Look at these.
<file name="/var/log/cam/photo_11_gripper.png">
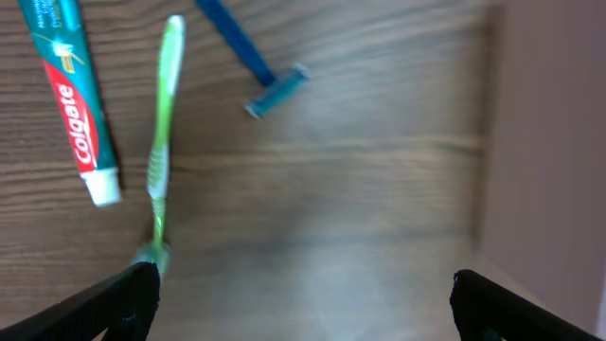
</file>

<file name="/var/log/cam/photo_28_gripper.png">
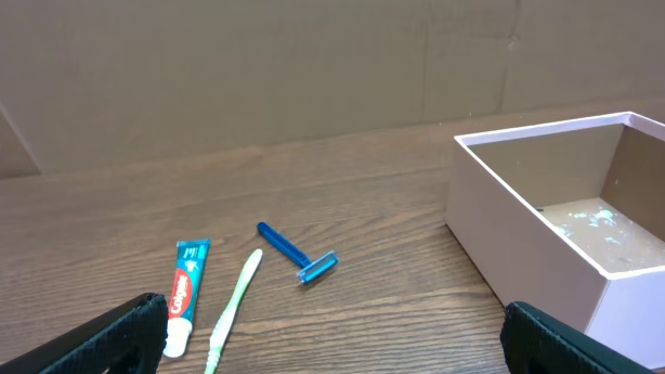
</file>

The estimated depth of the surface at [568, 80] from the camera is 61.8 centimetres.
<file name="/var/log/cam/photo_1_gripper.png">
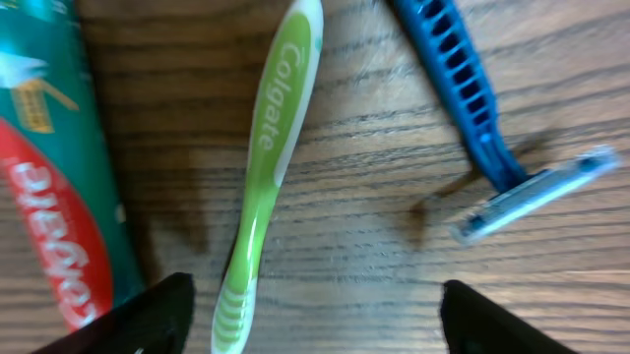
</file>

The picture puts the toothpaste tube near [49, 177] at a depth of 7.8 centimetres.
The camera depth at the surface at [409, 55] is 8.8 centimetres.
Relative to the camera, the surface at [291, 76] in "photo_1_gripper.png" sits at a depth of 8.0 centimetres.
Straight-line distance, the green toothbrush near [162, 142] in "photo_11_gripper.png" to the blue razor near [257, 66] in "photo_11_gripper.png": 8.0 centimetres.
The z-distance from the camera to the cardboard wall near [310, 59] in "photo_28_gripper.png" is 54.5 centimetres.
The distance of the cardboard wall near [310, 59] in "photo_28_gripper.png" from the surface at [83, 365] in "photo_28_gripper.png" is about 53.3 centimetres.
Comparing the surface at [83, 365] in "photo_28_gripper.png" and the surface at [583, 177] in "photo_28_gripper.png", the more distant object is the surface at [583, 177] in "photo_28_gripper.png".
